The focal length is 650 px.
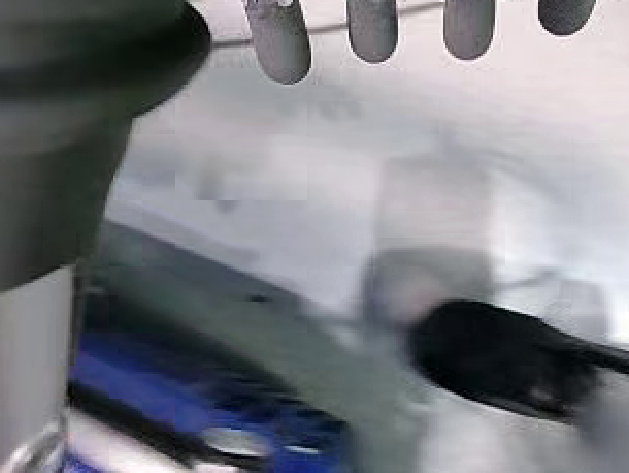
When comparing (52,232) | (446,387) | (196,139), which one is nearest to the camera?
(52,232)

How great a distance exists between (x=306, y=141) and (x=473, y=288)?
0.590 feet

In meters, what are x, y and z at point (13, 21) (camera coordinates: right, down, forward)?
(-0.018, -0.013, 0.043)

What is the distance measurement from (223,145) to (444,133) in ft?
0.60

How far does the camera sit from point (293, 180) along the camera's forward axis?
0.53 meters

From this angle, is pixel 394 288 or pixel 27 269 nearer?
pixel 27 269

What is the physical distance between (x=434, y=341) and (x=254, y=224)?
0.17m

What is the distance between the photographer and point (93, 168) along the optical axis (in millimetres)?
55

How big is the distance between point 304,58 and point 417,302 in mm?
360

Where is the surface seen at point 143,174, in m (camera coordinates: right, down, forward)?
(-0.137, -0.051, 0.557)

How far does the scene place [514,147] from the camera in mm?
498

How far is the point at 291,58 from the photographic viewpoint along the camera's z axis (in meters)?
0.16

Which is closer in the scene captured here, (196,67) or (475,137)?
(196,67)

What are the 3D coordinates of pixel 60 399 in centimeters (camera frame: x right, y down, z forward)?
(-2.6, 1.7, 7.4)

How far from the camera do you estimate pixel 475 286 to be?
1.619 feet

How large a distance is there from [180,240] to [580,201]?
0.32 meters

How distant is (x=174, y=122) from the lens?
0.56 metres

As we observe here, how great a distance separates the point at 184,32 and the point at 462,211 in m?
0.47

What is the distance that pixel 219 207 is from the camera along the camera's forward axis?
0.54 m

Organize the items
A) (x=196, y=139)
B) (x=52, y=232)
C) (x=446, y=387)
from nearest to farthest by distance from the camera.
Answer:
(x=52, y=232) → (x=446, y=387) → (x=196, y=139)

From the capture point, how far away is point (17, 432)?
7.1 centimetres

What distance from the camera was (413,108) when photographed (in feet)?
1.70

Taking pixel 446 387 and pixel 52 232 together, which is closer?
pixel 52 232
